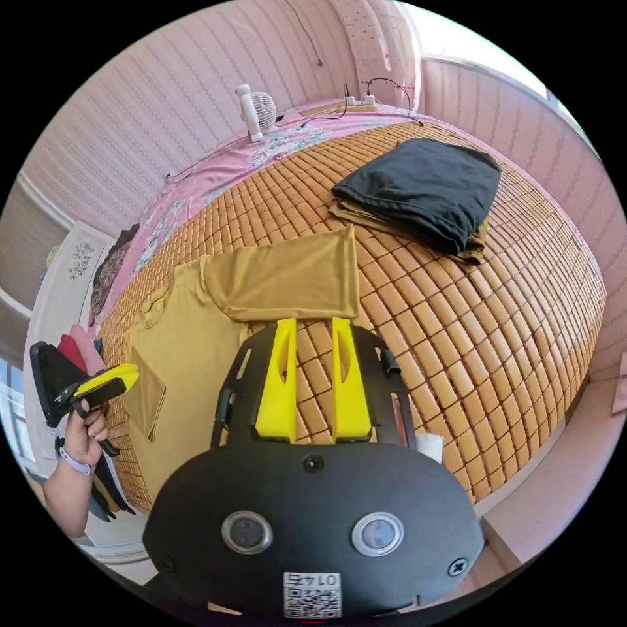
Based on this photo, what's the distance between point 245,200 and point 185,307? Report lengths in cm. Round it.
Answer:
Roughly 28 cm in a straight line.
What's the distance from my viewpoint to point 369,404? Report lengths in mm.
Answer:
I'd estimate 65 mm.
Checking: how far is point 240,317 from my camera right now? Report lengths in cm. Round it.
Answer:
Maybe 25 cm.
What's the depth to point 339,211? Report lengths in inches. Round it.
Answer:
Close to 10 in.
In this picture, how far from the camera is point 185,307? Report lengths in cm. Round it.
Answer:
I'd estimate 31 cm.
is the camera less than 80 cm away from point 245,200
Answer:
yes
